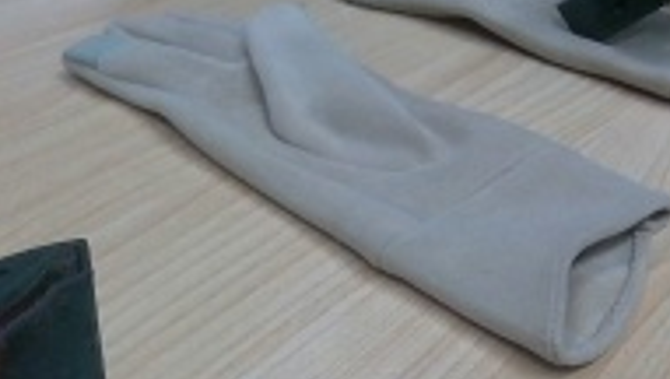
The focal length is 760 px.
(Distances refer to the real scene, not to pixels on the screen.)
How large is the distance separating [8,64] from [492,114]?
20.2 centimetres

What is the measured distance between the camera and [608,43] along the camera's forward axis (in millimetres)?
331

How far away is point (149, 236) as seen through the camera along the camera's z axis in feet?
0.744

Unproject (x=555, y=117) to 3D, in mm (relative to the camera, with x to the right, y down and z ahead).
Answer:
(86, -28, 291)

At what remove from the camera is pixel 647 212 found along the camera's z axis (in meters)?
0.229

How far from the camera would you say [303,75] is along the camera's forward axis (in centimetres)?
29.7

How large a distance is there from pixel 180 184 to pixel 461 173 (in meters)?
0.092

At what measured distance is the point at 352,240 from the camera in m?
0.223

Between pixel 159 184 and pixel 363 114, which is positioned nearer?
pixel 159 184

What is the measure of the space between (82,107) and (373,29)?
141 millimetres

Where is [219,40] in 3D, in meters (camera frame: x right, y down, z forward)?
(-0.048, -0.063, 0.335)

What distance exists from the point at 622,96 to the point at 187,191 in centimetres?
17.9

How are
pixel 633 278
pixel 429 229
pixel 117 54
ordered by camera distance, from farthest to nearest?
pixel 117 54
pixel 429 229
pixel 633 278

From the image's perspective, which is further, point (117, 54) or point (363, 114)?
point (117, 54)

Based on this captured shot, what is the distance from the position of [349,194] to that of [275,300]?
0.054 meters

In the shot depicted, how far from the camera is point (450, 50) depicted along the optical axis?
0.347 m

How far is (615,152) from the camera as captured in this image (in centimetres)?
26.8

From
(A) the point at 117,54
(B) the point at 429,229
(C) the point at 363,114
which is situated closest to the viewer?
(B) the point at 429,229

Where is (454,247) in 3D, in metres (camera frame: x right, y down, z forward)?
(0.035, 0.017, 0.220)

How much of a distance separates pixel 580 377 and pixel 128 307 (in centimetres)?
11.6

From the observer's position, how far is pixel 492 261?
21.5cm

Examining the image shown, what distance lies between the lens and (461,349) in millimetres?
184
